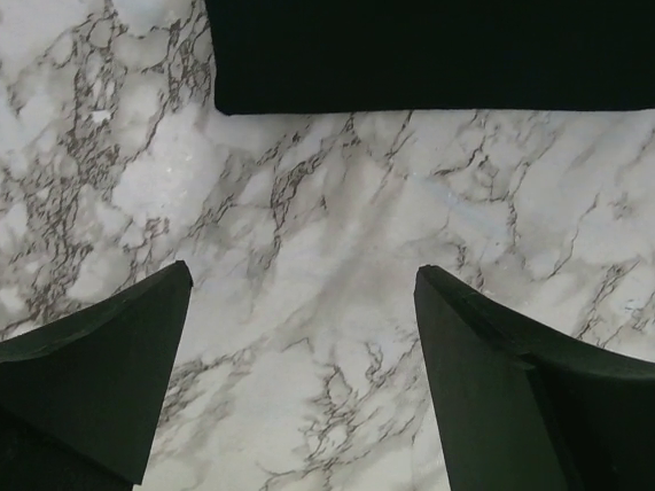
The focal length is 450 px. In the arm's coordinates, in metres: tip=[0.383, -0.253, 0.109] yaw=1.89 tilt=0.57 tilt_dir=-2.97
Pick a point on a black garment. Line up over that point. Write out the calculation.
Black garment: pixel (328, 25)
Going straight down, the gripper lands at: (295, 207)
Gap right in the picture ~ 0.016 m
Gap up in the picture ~ 0.085 m
Picture right, in the arm's axes = (cos(yaw), sin(yaw)) = (cos(1.89), sin(1.89)) = (-0.314, 0.949)
Picture up, in the arm's axes = (-sin(yaw), cos(yaw)) = (-0.949, -0.314)
Move = gap right * picture right + gap up * picture up = 0.016 * (-0.314, 0.949) + 0.085 * (-0.949, -0.314) = (-0.086, -0.012) m
New position = tip + move = (0.383, -0.253) + (-0.086, -0.012) = (0.297, -0.265) m
Length of the move = sqrt((-0.086)**2 + (-0.012)**2) = 0.087 m
Lined up before moving (within 0.02 m)? 0.087 >= 0.02, so no
